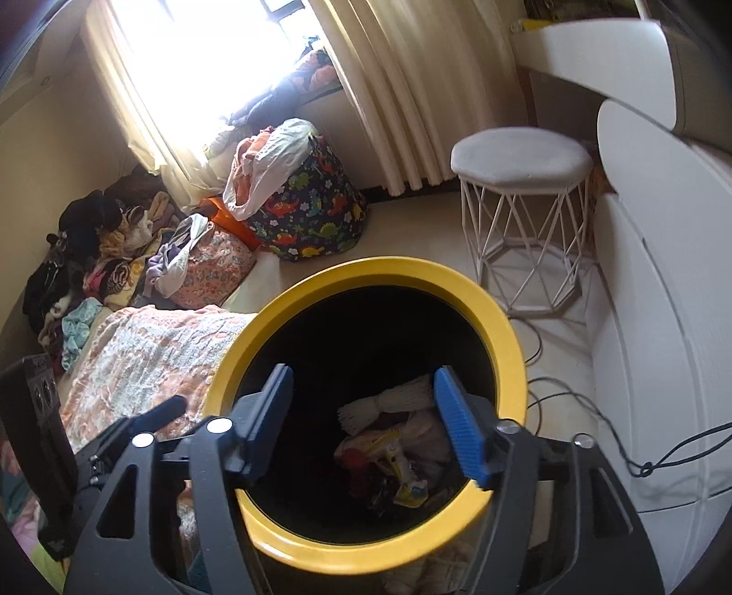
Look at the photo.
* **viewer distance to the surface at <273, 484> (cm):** 21.4
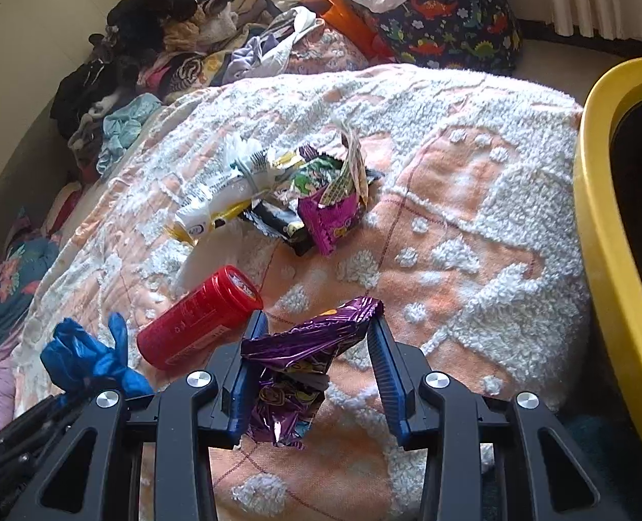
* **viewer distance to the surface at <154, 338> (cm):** 17.7
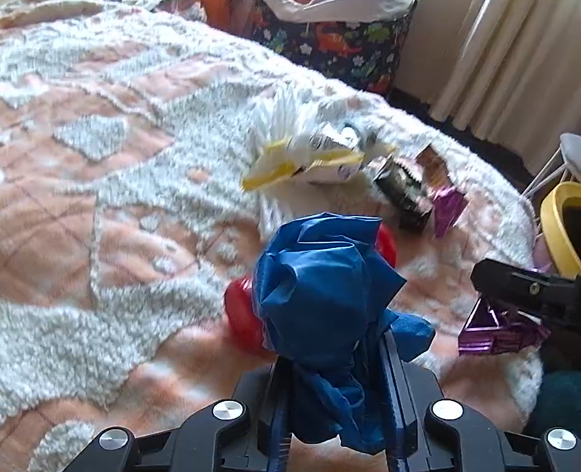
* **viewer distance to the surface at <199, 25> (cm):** 42.6
